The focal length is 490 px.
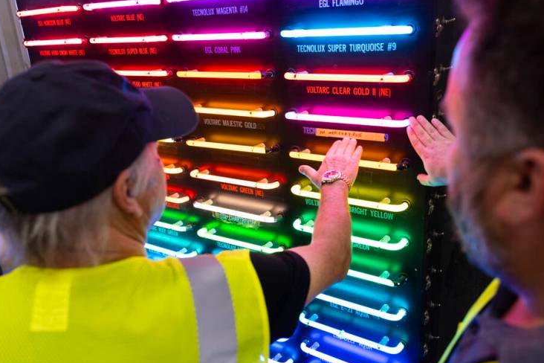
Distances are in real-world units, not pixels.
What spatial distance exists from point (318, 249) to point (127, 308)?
659mm

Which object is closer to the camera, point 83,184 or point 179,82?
point 83,184

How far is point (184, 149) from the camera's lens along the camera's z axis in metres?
2.86

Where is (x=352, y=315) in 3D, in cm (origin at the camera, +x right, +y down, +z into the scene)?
(42, 69, 250)

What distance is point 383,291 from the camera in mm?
2366

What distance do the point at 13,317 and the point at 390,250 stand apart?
159 cm

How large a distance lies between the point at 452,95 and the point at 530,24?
23 centimetres

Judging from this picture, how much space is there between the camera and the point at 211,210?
108 inches

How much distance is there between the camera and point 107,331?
1.14 meters

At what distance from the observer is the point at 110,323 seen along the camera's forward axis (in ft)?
3.75

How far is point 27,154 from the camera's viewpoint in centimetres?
107

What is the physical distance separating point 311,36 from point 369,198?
0.77m

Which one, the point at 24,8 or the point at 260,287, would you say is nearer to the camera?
the point at 260,287

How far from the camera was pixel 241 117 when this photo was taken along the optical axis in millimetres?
2522

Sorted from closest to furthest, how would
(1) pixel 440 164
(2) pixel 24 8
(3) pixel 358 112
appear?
(1) pixel 440 164
(3) pixel 358 112
(2) pixel 24 8

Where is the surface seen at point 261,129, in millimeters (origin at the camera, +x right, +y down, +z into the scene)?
(-54, -263, 2484)

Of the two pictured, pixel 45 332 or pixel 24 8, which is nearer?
pixel 45 332

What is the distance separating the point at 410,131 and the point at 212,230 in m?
1.39

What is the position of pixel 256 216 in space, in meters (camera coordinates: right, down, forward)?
(-0.08, 0.18, 2.54)

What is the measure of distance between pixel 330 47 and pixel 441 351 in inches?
63.1

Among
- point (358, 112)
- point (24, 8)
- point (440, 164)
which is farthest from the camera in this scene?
point (24, 8)

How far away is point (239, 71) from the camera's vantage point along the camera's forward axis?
7.95 ft

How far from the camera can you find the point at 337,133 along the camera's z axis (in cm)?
221
